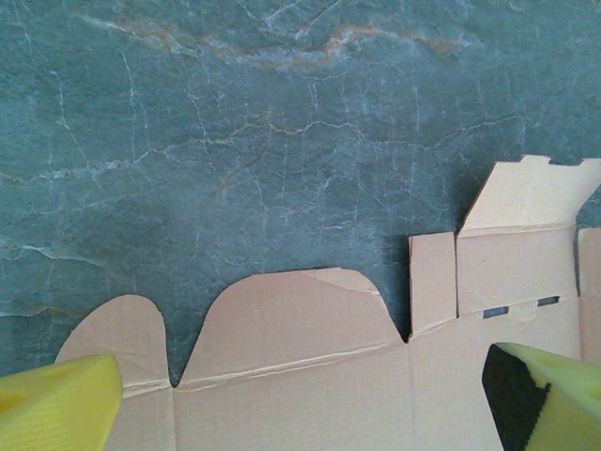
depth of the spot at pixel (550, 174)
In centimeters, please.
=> 19.3 centimeters.
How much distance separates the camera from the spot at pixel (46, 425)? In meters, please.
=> 0.065 meters.
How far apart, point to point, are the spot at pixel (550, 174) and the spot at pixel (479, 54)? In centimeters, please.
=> 7.5 centimeters.
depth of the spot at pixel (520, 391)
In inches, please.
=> 3.0 inches.
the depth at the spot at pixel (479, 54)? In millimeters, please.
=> 200 millimeters.
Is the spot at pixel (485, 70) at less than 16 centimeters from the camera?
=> Nope.
